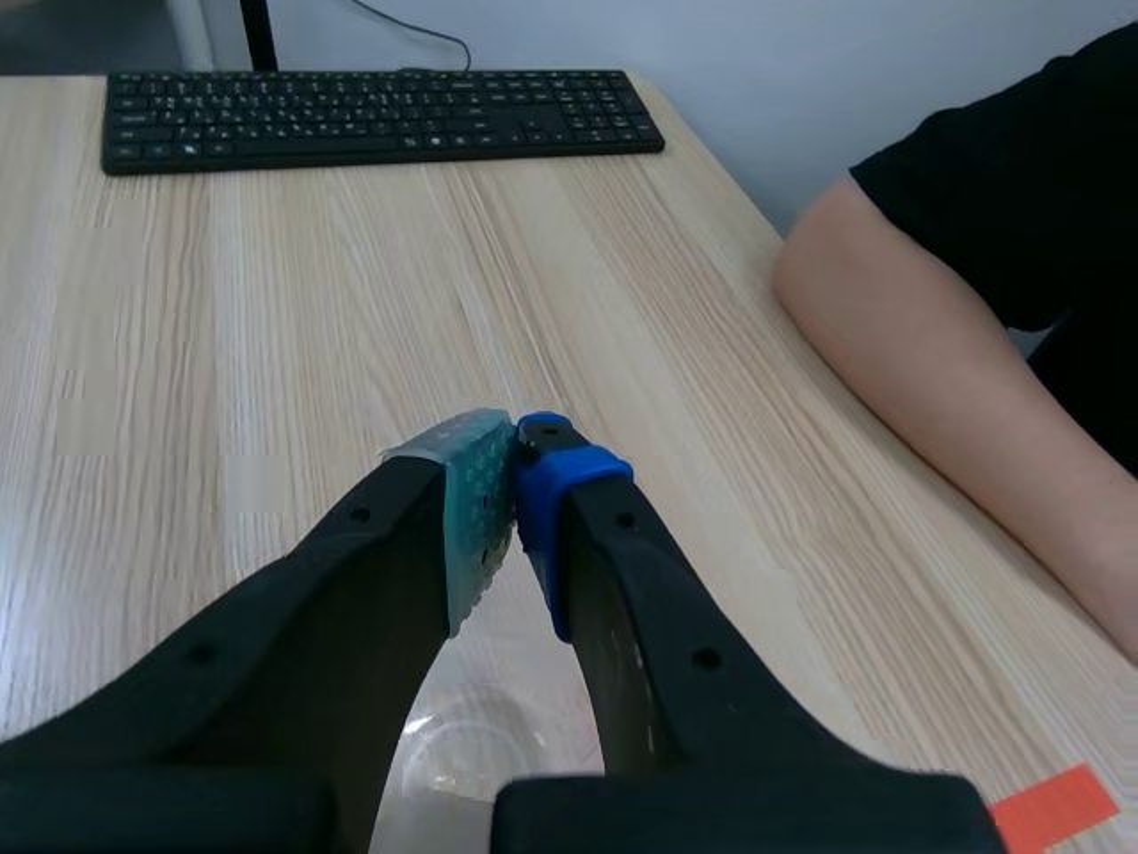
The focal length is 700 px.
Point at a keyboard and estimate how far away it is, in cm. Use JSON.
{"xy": [251, 120], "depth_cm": 49.8}
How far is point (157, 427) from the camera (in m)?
0.34
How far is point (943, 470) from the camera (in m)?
0.39
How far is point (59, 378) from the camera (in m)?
0.35
